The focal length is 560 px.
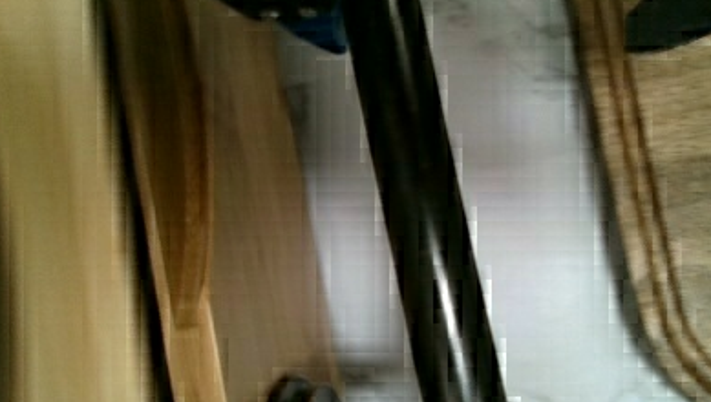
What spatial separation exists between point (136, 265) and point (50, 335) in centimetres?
2.1

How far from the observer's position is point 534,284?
0.720ft

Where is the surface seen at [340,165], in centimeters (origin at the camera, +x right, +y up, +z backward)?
(-0.6, 1.5, -23.8)

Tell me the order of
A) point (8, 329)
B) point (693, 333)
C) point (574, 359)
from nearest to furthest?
point (8, 329) < point (693, 333) < point (574, 359)

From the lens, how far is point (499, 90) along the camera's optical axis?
0.226 m

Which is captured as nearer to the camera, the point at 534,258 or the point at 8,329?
the point at 8,329

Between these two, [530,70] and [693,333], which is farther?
[530,70]

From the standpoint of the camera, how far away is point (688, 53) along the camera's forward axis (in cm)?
19.8

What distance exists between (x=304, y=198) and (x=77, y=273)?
123 millimetres

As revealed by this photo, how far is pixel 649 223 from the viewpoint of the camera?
0.198 meters

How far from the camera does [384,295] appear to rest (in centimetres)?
23.2

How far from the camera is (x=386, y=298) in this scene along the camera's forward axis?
231 mm

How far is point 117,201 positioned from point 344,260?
132 mm

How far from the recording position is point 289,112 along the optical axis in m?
0.235

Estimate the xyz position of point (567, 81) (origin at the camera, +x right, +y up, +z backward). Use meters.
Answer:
(0.083, 0.047, -0.220)

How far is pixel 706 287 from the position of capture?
0.193 metres

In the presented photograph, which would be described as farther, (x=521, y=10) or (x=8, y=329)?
(x=521, y=10)

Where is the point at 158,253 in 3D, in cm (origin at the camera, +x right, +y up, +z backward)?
(-4.2, -1.1, -12.1)

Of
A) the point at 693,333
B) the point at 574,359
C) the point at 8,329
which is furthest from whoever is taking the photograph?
the point at 574,359

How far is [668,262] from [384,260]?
10.5cm

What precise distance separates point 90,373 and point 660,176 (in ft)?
0.613

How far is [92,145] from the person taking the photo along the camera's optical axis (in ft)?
0.375

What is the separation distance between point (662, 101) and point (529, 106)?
47 mm
